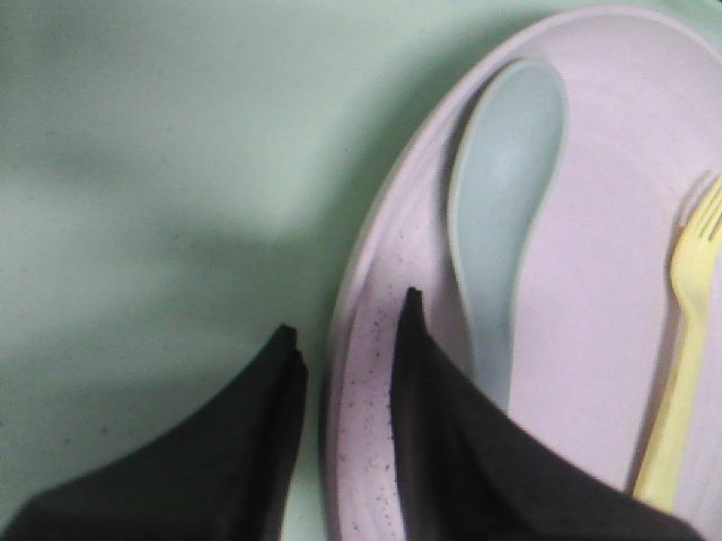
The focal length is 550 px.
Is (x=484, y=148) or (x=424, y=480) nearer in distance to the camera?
(x=424, y=480)

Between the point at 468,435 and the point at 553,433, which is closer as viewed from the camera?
the point at 468,435

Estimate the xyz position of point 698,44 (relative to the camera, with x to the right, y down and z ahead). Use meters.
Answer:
(0.107, -0.064, 0.176)

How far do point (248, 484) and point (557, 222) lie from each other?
0.14 metres

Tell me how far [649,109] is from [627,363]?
92 millimetres

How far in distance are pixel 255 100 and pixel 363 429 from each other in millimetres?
87

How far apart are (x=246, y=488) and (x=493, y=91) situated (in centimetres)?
11.3

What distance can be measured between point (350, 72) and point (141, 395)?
90mm

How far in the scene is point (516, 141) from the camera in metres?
0.15

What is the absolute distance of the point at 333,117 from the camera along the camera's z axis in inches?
5.45

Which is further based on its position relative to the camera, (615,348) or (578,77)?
(615,348)

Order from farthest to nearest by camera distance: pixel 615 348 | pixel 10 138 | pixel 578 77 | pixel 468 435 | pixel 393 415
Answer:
pixel 615 348 → pixel 578 77 → pixel 393 415 → pixel 10 138 → pixel 468 435

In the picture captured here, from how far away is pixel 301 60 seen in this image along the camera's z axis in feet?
0.44

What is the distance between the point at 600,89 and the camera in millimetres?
182

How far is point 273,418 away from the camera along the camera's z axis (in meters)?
0.09

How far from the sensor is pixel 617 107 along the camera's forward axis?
0.19 metres

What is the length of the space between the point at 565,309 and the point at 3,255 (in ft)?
0.52

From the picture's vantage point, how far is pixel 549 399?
184mm

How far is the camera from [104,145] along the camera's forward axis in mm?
113

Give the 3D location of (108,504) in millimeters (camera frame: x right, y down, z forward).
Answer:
(-27, 28, 59)

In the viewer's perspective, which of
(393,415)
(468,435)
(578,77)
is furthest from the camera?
(578,77)

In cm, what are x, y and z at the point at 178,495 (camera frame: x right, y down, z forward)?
(-2.0, 2.8, 6.2)

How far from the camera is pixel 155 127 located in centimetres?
11.7
